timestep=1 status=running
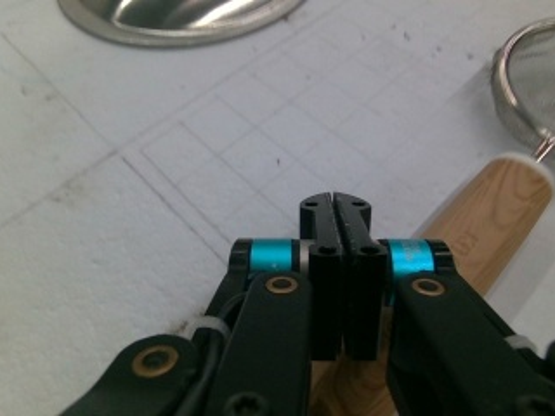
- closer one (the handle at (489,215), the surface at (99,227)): the handle at (489,215)
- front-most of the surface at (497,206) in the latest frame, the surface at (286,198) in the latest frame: the surface at (497,206) in the latest frame
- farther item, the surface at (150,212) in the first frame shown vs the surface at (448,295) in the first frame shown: the surface at (150,212) in the first frame shown
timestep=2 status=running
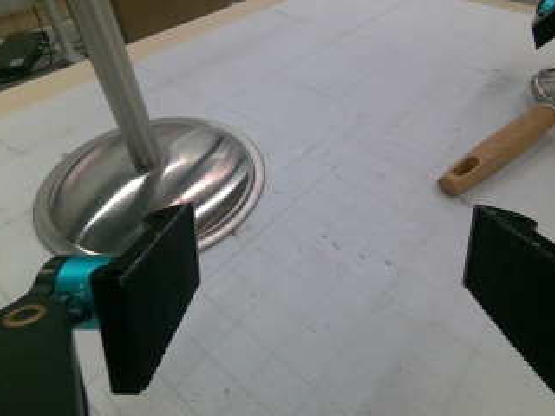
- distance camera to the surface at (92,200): 0.238 meters
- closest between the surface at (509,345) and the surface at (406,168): the surface at (509,345)
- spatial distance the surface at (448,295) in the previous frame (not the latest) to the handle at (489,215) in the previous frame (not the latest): 0.053 meters
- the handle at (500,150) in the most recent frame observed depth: 0.245 meters
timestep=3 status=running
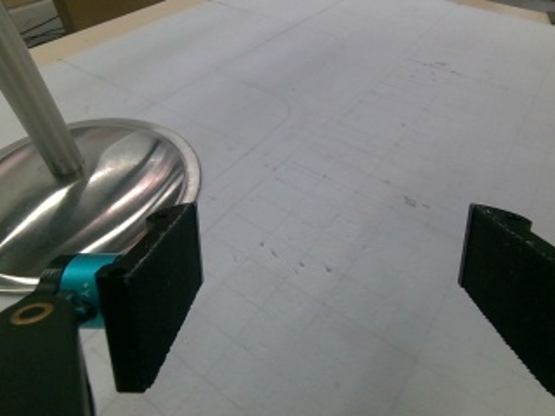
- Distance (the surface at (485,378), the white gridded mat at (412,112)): 0.212 meters
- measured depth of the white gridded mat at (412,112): 0.303 meters
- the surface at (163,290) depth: 0.085 meters
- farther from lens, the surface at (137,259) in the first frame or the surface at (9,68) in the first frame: the surface at (9,68) in the first frame
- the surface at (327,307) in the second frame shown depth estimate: 0.189 meters
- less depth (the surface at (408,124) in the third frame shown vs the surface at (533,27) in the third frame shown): the surface at (408,124) in the third frame shown
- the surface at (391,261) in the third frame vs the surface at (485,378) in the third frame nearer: the surface at (485,378) in the third frame
